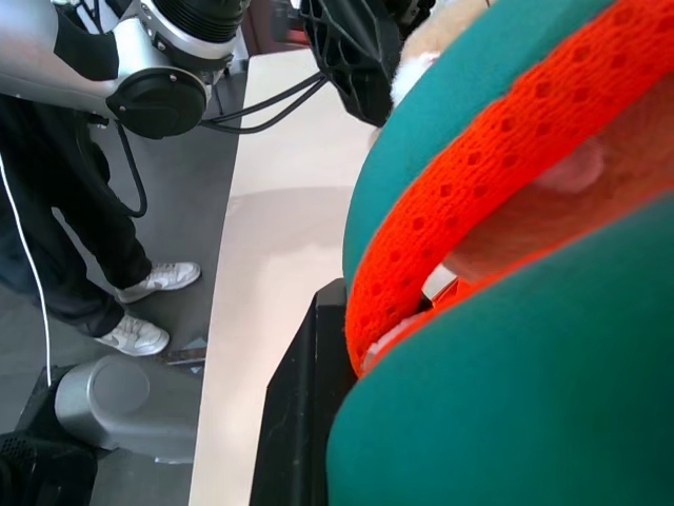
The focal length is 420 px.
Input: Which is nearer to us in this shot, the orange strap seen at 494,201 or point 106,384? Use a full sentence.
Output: Weighing the orange strap seen at 494,201 against point 106,384 for camera distance, the nearer is the orange strap seen at 494,201.
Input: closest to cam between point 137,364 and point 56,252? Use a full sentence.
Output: Point 137,364 and point 56,252 differ in depth, and the closer of them is point 137,364.
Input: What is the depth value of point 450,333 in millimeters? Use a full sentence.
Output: The range from the camera to point 450,333 is 55 mm.
